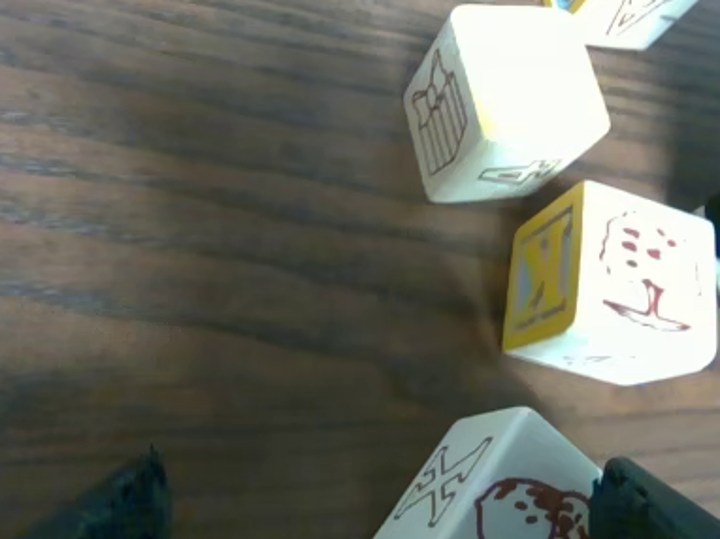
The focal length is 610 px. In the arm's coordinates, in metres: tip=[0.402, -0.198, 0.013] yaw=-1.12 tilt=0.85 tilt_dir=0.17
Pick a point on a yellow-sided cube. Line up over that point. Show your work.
Yellow-sided cube: pixel (609, 321)
Going straight down, the gripper lands at: (337, 491)
Gap right in the picture ≈ 0.042 m
Gap up in the picture ≈ 0.030 m
Picture right, in the arm's axes = (cos(yaw), sin(yaw)) = (cos(-1.12), sin(-1.12)) = (0.436, -0.900)
Picture up, in the arm's axes = (-sin(yaw), cos(yaw)) = (0.900, 0.436)
Move = gap right * picture right + gap up * picture up = 0.042 * (0.436, -0.900) + 0.030 * (0.900, 0.436) = (0.045, -0.025) m
Goal = tip + move = (0.402, -0.198) + (0.045, -0.025) = (0.447, -0.223) m
Distance to move = sqrt(0.045^2 + (-0.025)^2) = 0.051 m
Already lined up (within 0.02 m)? 0.051 >= 0.02, so no
